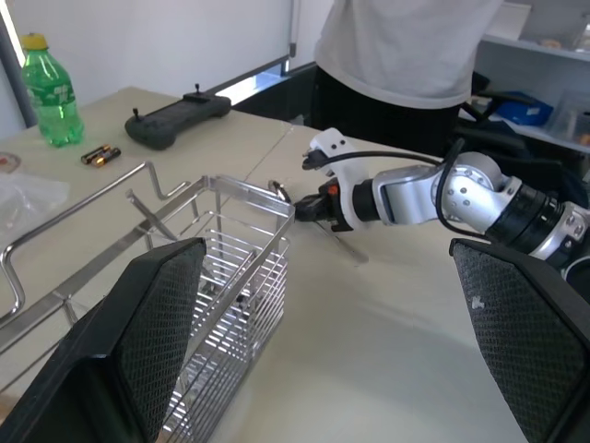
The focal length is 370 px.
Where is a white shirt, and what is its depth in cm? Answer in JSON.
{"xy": [406, 47], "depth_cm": 79.9}
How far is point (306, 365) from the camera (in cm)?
31.5
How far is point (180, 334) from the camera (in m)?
0.08
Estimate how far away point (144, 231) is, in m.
0.24
